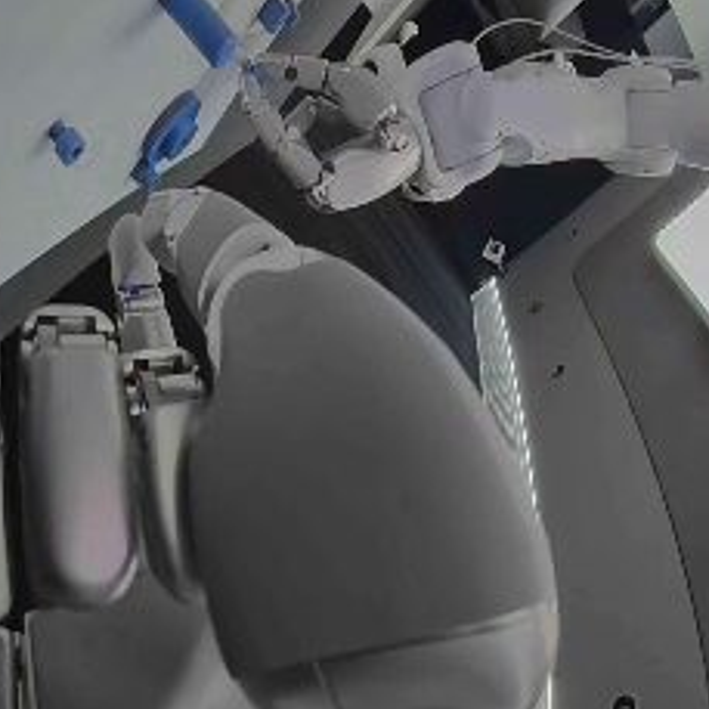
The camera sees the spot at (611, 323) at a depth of 88.7 inches.
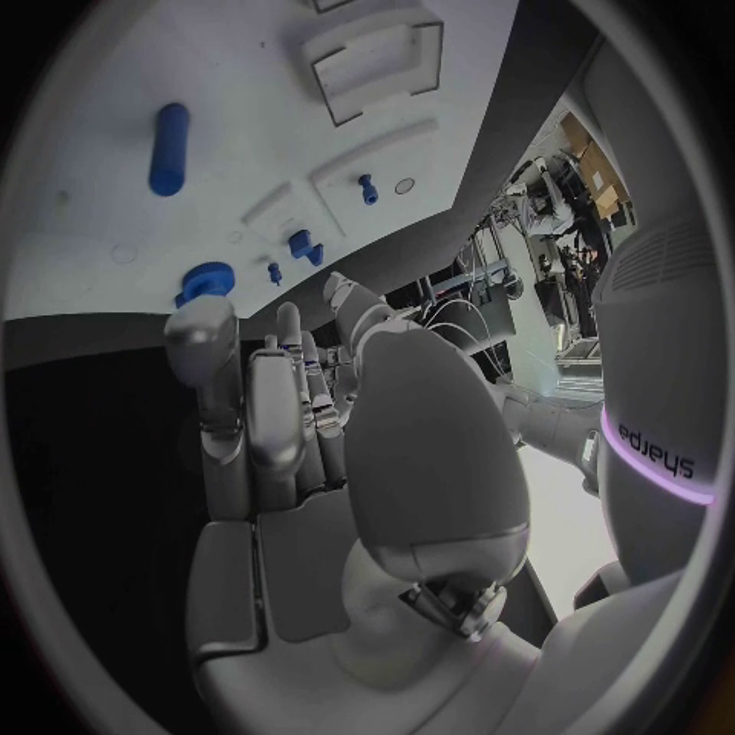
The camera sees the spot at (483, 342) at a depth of 53.4 inches.
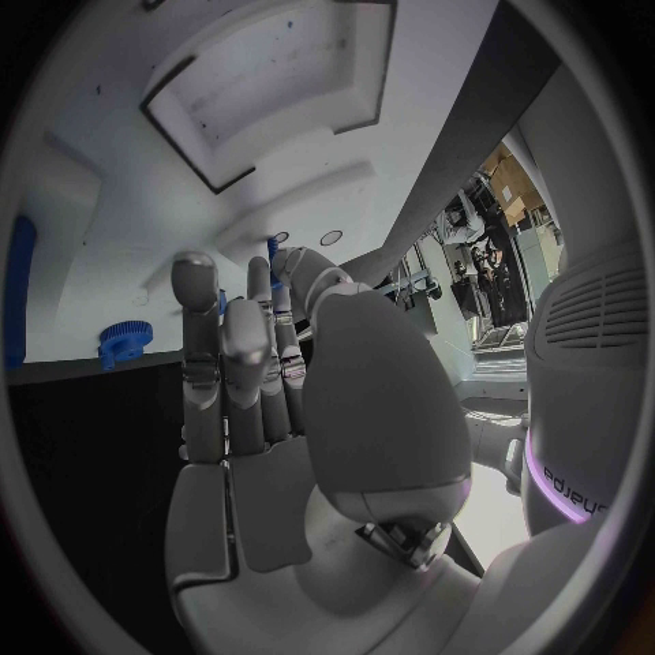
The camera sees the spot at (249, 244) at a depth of 4.6 inches.
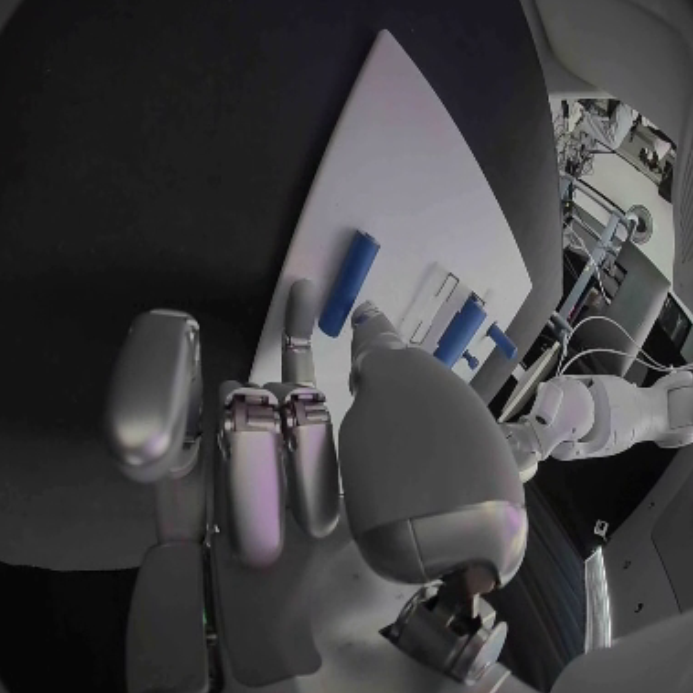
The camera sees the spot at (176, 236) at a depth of 3.4 inches.
